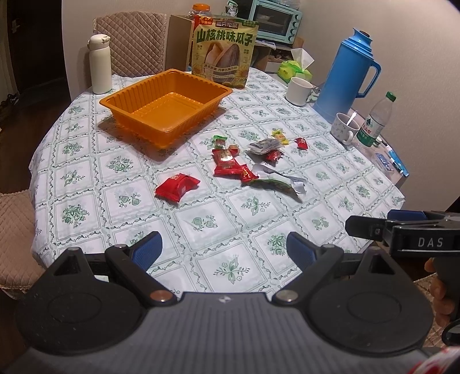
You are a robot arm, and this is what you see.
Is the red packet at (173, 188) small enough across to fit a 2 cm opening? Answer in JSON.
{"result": false}
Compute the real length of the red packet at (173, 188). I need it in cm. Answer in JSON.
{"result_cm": 5.8}
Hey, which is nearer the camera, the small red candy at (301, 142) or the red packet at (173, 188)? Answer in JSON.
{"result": "red packet"}
